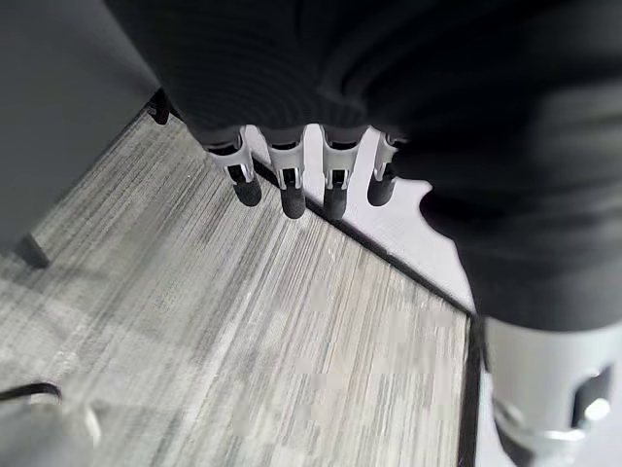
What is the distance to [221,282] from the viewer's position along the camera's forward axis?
0.60 m

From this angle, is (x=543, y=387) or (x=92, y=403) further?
(x=92, y=403)

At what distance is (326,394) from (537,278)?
0.68 meters

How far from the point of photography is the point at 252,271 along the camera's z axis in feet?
2.13

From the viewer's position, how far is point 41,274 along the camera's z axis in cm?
44.3

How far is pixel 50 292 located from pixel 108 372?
14.4cm

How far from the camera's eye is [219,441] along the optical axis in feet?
1.69

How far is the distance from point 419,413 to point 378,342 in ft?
0.73

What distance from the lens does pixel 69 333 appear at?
442mm

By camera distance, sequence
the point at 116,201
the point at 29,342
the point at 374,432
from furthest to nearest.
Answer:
the point at 374,432 > the point at 116,201 > the point at 29,342

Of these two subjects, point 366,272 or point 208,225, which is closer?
point 208,225

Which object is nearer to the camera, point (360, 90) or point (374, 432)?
point (360, 90)

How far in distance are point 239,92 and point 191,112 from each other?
0.02m

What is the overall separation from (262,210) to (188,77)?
0.66 metres

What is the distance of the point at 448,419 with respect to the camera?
0.88 m

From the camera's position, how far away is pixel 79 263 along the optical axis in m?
0.47

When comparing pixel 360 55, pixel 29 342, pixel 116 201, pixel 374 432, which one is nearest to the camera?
pixel 360 55

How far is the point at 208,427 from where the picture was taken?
0.51 meters

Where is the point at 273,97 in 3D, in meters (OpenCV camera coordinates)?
(-0.010, -0.037, 0.072)

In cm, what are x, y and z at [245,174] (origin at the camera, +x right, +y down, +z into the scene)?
(-3.4, -3.7, 14.4)

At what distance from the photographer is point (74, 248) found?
1.563 feet

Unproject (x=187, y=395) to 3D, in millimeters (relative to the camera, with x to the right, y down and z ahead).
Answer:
(-214, 237, 507)

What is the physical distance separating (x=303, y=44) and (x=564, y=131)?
48mm
